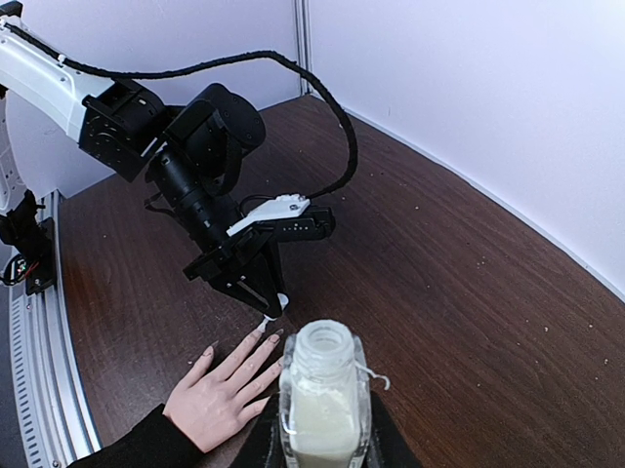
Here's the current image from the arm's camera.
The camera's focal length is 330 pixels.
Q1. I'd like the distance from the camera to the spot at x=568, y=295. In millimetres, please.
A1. ~391mm

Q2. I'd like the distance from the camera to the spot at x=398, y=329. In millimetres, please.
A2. ~383mm

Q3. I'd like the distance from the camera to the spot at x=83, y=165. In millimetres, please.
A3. ~639mm

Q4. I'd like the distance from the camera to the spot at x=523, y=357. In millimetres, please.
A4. ~338mm

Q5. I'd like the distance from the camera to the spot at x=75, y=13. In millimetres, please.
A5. ~442mm

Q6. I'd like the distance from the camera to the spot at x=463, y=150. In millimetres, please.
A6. ~589mm

